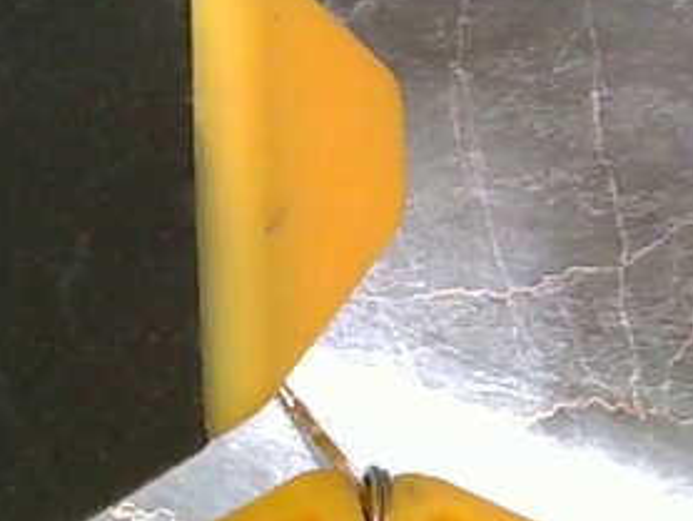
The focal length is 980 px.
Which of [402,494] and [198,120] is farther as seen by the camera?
[402,494]

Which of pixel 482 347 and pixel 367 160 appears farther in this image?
pixel 482 347

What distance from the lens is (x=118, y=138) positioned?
0.061 m

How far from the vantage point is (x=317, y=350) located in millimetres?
155

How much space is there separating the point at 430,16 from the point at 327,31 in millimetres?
66

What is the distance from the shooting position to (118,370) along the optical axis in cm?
6.3

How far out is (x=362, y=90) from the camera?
8.4cm

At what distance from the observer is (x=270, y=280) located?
0.069 metres

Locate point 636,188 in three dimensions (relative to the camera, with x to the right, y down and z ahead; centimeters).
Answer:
(3.9, -1.0, 13.0)

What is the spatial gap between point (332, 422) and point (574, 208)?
2.03 inches

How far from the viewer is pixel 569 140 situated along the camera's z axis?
13.2cm

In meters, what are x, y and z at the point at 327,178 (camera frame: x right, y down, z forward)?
(-0.001, -0.007, 0.077)

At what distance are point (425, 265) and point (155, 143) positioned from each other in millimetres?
86

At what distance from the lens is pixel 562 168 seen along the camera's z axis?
133mm

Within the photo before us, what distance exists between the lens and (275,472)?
0.161 metres

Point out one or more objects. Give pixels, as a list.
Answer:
- key (330,454)

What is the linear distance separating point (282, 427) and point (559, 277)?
0.170 feet

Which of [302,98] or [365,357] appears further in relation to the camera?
[365,357]
